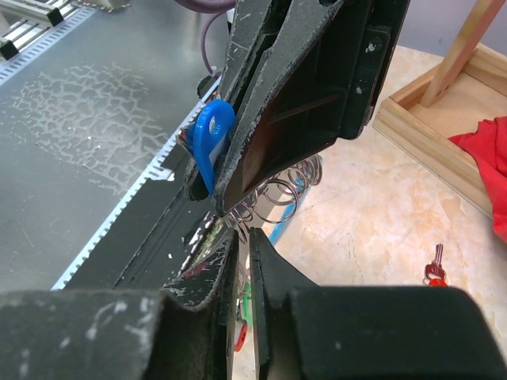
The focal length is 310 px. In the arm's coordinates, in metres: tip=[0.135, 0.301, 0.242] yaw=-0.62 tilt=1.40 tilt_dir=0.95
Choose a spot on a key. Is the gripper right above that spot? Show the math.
Key: pixel (433, 271)
Where the gripper would land: (245, 234)
Gap right in the image ≈ 0.227 m
Gap up in the image ≈ 0.049 m (measured in the arm's xy plane; from this camera angle, the point appears below the landing spot)
Image right, in the arm's axes = (cos(yaw), sin(yaw)) = (cos(-0.62), sin(-0.62)) = (0.814, -0.581)
Image up, in the arm's axes = (-sin(yaw), cos(yaw)) = (0.581, 0.814)
Move = gap right × image right + gap up × image up = 0.227 × (0.814, -0.581) + 0.049 × (0.581, 0.814) = (0.213, -0.092) m
Target = tip + move = (0.135, 0.301) + (0.213, -0.092) = (0.348, 0.209) m
Distance to move = √(0.213² + (-0.092)²) = 0.232 m
Lined up (within 0.02 m)? 0.232 ≥ 0.02, so no
